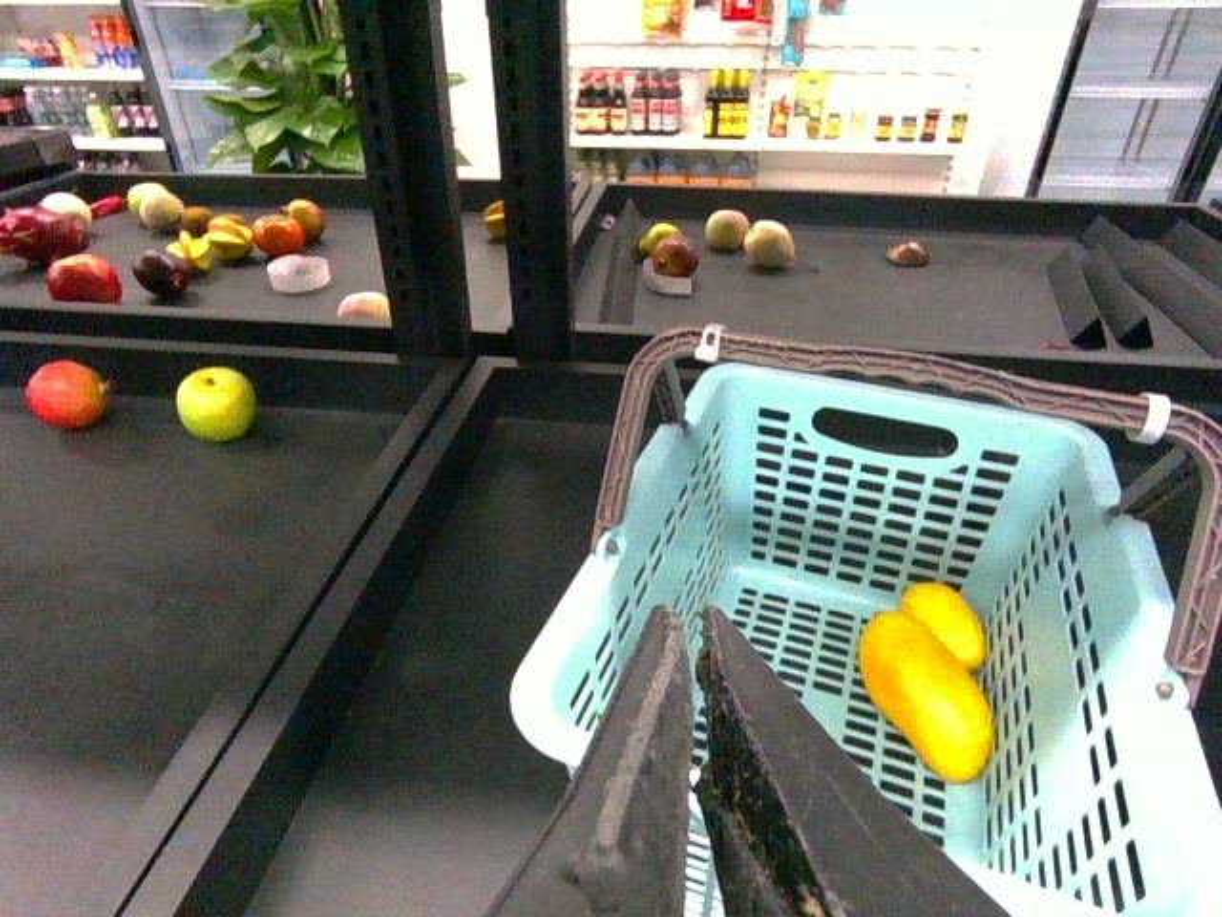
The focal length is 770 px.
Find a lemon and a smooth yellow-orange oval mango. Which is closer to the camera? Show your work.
Lemon: at (930, 602), depth ≈ 58.5 cm
Smooth yellow-orange oval mango: at (913, 677), depth ≈ 52.7 cm
Compare the depths: 52.7 < 58.5
Closer: smooth yellow-orange oval mango
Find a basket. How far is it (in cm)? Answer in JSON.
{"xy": [804, 495], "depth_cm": 62.5}
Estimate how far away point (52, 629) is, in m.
0.635
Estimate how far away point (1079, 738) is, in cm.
39.0
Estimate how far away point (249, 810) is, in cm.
44.9
